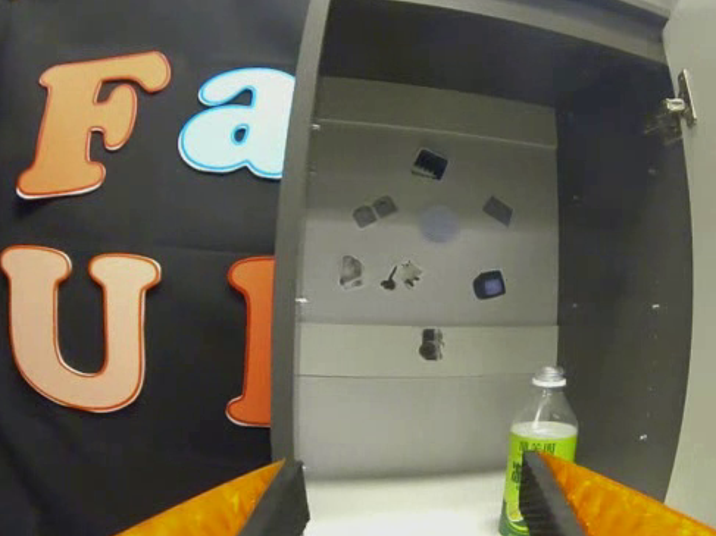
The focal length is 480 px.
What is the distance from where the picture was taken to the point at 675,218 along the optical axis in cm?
38.5

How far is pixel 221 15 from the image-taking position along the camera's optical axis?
0.772 m

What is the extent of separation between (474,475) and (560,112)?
0.612 meters

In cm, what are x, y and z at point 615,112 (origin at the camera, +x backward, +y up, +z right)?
(-48.5, 21.8, 31.3)

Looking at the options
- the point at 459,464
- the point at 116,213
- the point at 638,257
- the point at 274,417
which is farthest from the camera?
the point at 116,213

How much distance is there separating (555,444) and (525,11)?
1.491 feet

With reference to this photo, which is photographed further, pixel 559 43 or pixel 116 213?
pixel 116 213

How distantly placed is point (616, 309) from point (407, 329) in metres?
0.258

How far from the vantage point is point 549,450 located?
1.136 ft

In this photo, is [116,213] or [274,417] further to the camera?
[116,213]

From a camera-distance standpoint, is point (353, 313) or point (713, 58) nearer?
point (713, 58)

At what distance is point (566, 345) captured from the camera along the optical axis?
0.581 meters

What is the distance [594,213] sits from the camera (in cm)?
53.7

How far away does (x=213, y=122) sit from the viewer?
2.406ft

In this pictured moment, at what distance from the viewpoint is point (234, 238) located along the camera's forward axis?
0.705 meters

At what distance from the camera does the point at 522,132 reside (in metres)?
0.634

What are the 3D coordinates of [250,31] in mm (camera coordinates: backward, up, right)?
(-774, 505, -218)

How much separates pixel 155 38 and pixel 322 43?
0.657m

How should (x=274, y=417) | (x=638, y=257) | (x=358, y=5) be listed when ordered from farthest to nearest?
(x=638, y=257), (x=358, y=5), (x=274, y=417)

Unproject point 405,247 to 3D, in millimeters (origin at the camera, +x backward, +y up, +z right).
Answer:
(-604, 30, 61)

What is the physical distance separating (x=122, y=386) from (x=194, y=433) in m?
0.144

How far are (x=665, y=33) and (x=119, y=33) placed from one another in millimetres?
928

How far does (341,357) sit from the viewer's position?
0.575m
